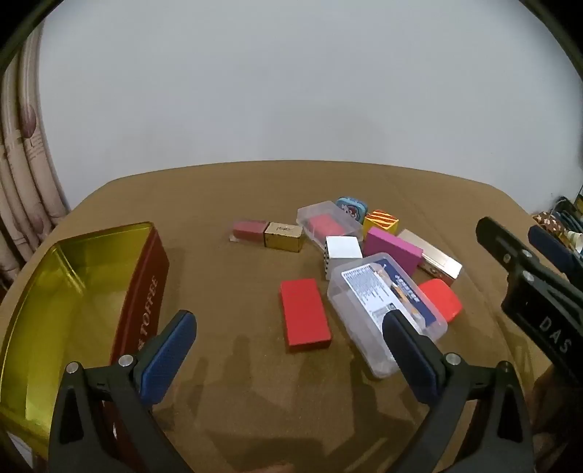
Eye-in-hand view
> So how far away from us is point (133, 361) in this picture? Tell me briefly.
Around 5.9 cm.
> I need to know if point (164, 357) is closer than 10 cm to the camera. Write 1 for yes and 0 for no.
1
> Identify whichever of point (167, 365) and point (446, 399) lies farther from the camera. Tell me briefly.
It would be point (167, 365).
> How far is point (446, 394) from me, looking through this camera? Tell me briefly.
Depth: 4.4 cm.
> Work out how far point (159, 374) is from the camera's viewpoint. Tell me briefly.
Roughly 6.3 cm from the viewpoint.
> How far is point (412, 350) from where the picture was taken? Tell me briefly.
Maybe 7.2 cm.
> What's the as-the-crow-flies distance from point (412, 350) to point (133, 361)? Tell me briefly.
Around 10.8 cm.
